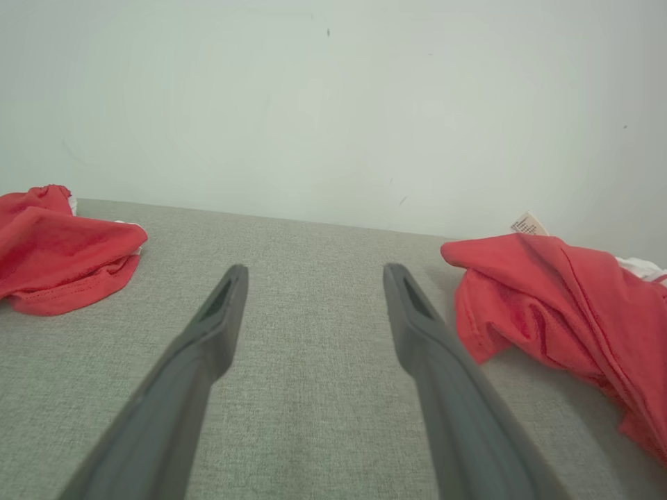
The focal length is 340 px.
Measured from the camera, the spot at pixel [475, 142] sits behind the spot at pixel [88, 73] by 4.9 in.
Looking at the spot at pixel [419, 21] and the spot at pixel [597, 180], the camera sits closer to the spot at pixel [419, 21].
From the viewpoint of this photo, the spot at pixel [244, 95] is 21.4 in away.
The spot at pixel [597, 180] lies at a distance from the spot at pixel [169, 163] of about 31.9 in.
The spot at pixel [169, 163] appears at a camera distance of 22.7 in.
